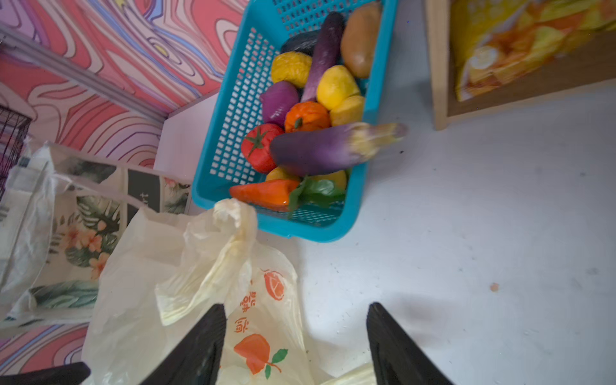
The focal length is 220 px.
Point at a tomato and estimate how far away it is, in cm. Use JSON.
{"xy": [257, 139], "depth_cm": 33.8}
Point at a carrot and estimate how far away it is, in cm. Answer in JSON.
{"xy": [268, 194], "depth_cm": 26.5}
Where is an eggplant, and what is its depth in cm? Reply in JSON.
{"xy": [323, 151], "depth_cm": 18.5}
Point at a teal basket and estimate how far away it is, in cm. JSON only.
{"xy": [274, 20], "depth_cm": 38.5}
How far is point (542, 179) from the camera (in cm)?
19.8
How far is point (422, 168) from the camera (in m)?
0.26
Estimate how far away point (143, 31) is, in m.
0.48
